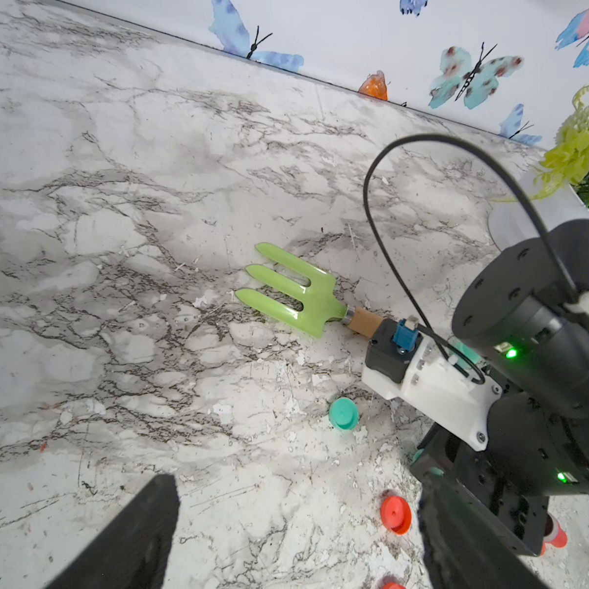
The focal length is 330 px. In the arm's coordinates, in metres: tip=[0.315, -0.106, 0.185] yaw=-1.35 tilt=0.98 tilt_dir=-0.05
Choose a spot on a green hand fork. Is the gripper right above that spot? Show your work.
Green hand fork: at (324, 309)
Going straight down, the gripper lands at: (202, 480)
Gap right in the picture ≈ 0.098 m
Gap up in the picture ≈ 0.138 m
Picture right, in the arm's axes = (cos(yaw), sin(yaw)) = (cos(-1.35), sin(-1.35)) = (0.219, -0.976)
Picture up, in the arm's axes = (-sin(yaw), cos(yaw)) = (0.976, 0.219)
Move = gap right × picture right + gap up × picture up = 0.098 × (0.219, -0.976) + 0.138 × (0.976, 0.219) = (0.156, -0.065) m
New position = tip + move = (0.315, -0.106) + (0.156, -0.065) = (0.471, -0.171) m
Distance to move = √(0.156² + (-0.065)²) = 0.169 m
Lined up (within 0.02 m)? 0.169 ≥ 0.02, so no
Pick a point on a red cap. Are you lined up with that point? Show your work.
Red cap: at (395, 510)
Going straight down, the gripper lands at: (202, 480)
Gap right in the picture ≈ 0.165 m
Gap up in the picture ≈ -0.023 m
Picture right, in the arm's axes = (cos(yaw), sin(yaw)) = (cos(-1.35), sin(-1.35)) = (0.219, -0.976)
Picture up, in the arm's axes = (-sin(yaw), cos(yaw)) = (0.976, 0.219)
Move = gap right × picture right + gap up × picture up = 0.165 × (0.219, -0.976) + (-0.023) × (0.976, 0.219) = (0.014, -0.166) m
New position = tip + move = (0.315, -0.106) + (0.014, -0.166) = (0.329, -0.272) m
Distance to move = √(0.014² + (-0.166)²) = 0.167 m
Lined up (within 0.02 m)? 0.167 ≥ 0.02, so no
